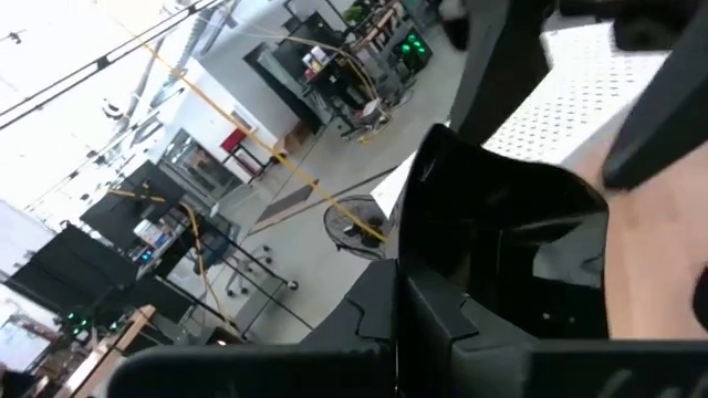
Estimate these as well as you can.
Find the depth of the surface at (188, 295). It's roughly 9.1 ft from the lens.
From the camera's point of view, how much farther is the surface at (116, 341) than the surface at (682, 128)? by 6.5 ft
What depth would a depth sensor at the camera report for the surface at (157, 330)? It's about 7.4 ft away.
